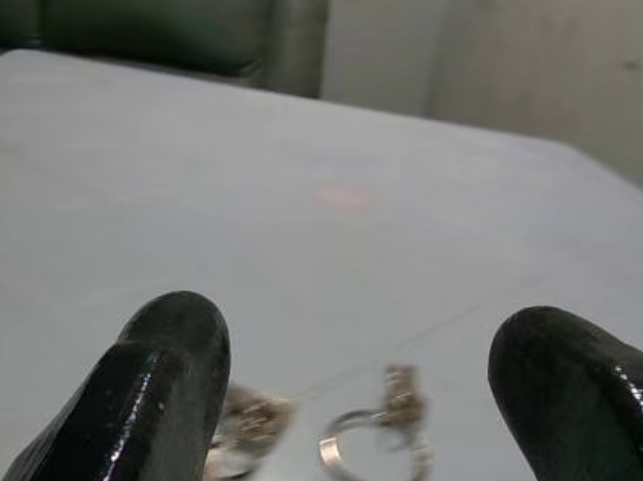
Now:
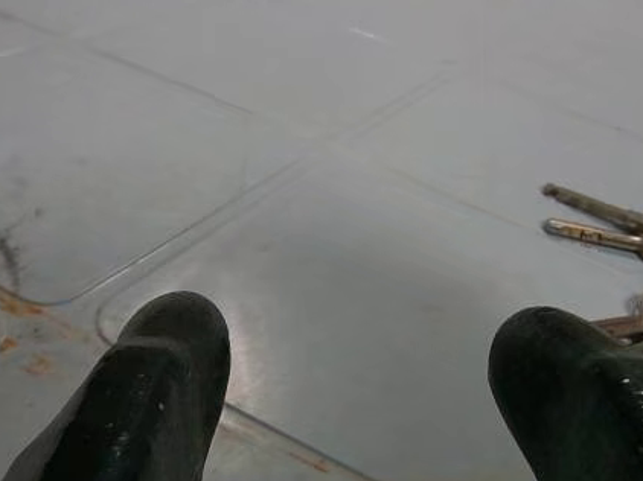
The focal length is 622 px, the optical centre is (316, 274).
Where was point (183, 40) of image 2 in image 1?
[61, 235]
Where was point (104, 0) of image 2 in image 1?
[29, 206]
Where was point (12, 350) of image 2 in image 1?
out of view
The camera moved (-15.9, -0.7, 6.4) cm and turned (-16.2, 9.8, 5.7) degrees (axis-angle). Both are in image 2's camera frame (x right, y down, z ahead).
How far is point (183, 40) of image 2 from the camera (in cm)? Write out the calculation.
Same point in image 1: (61, 235)
Lens distortion: small
With the camera's turn undone = (61, 235) rotated by (16.2, -9.8, -5.7) degrees = (-107, 73)
Shift in x = -107 − 183 = -290 px
Pixels from centre = -107 − 316 = -423 px
Depth = (focal length × move right − pixels from centre × move ahead) ÷ shift = (622 × (-15.9) − (-423) × 6.4) ÷ (-290) = (-9889.8 − (-2707.2)) ÷ (-290) = -7182.6 ÷ (-290) = 24.8 cm
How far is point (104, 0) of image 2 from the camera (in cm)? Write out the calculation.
Same point in image 1: (29, 206)
Lens distortion: small
With the camera's turn undone = (29, 206) rotated by (16.2, -9.8, -5.7) degrees = (-157, 40)
Shift in x = -157 − 104 = -261 px
Pixels from centre = -157 − 316 = -473 px
Depth = (focal length × move right − pixels from centre × move ahead) ÷ shift = (622 × (-15.9) − (-473) × 6.4) ÷ (-261) = (-9889.8 − (-3027.2)) ÷ (-261) = -6862.6 ÷ (-261) = 26.3 cm
